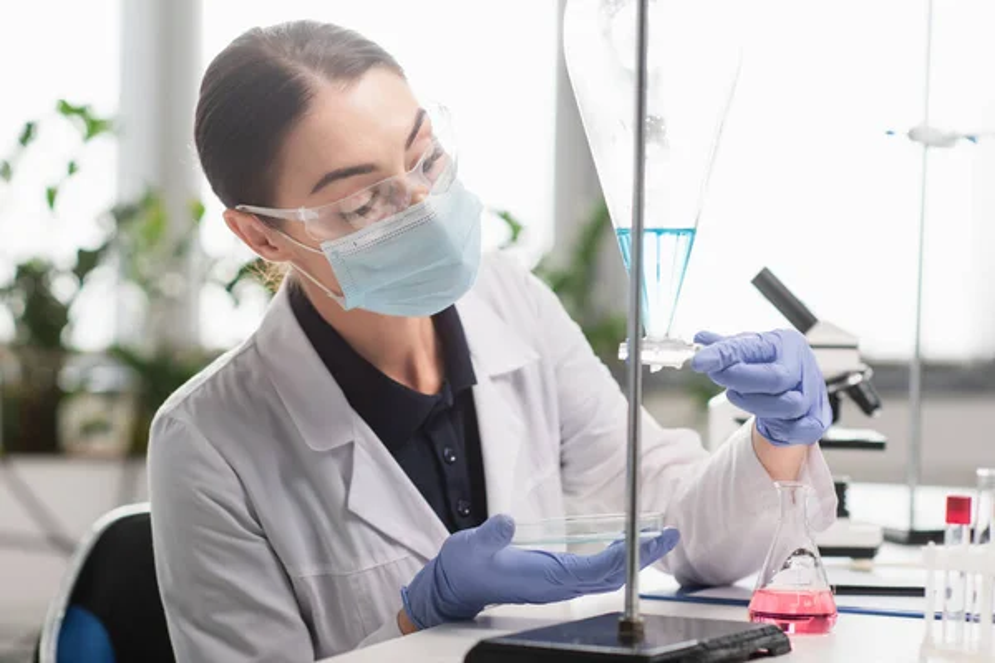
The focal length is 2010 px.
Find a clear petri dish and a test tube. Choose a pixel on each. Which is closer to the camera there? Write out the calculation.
Clear petri dish: at (582, 532), depth ≈ 153.0 cm
Test tube: at (989, 541), depth ≈ 135.4 cm
Depths: 135.4 < 153.0
Answer: test tube
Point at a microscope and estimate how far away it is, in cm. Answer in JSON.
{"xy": [838, 387], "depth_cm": 187.1}
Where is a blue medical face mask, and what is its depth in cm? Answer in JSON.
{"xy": [408, 257], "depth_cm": 173.9}
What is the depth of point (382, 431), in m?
1.786
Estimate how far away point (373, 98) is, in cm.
171.1
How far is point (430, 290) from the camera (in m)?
1.768
